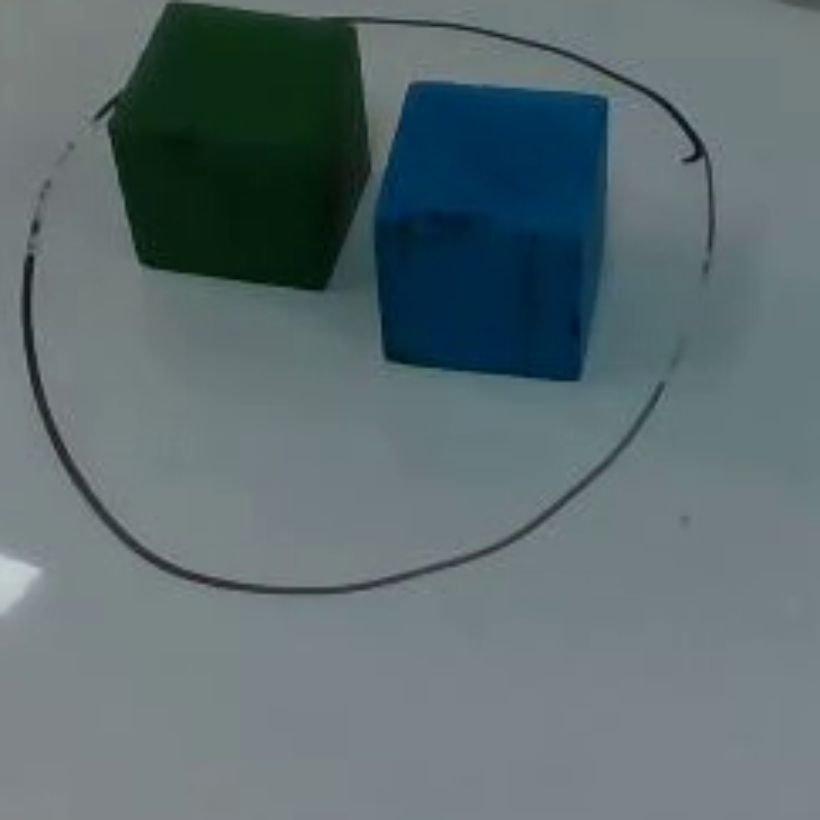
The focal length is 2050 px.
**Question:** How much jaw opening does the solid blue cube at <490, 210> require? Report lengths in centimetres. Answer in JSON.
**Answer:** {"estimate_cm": 5.3}

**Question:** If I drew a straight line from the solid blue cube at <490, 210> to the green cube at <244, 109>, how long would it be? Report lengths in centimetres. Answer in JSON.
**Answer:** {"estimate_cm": 7.1}

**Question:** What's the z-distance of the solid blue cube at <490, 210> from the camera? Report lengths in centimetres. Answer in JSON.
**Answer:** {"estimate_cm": 46.7}

